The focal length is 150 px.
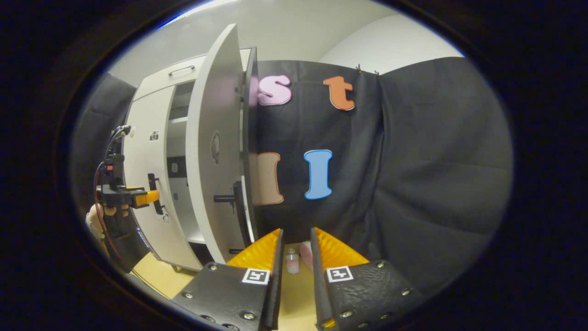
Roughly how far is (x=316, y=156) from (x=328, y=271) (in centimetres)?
62.5

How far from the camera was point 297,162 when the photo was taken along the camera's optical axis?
2.179 ft

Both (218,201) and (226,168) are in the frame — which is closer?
(218,201)

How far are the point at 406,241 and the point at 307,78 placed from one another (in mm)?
1014

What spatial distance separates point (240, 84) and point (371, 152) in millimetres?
661

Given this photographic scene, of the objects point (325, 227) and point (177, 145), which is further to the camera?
point (325, 227)

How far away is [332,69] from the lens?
0.615 metres

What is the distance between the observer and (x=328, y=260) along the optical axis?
8.3 centimetres

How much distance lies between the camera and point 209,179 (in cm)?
14.3

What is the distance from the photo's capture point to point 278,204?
2.246ft

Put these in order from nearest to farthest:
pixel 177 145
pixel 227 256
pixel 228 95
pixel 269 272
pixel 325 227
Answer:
pixel 269 272
pixel 227 256
pixel 228 95
pixel 177 145
pixel 325 227

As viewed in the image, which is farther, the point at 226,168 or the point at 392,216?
the point at 392,216

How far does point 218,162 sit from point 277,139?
0.478 meters

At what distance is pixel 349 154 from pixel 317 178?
20.8 cm

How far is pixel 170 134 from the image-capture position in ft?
1.491

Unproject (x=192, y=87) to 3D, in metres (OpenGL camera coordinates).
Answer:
(-0.373, 0.337, -0.361)

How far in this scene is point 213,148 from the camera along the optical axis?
16.1 centimetres

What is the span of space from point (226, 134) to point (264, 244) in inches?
7.74

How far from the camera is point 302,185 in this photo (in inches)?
27.00

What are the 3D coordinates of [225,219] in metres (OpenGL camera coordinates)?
(-0.097, -0.080, -0.180)

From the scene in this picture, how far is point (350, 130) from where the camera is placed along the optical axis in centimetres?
67.2

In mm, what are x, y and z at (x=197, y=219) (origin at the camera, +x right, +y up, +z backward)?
(-102, -60, -122)

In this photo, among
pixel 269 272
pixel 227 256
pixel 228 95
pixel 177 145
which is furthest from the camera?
pixel 177 145
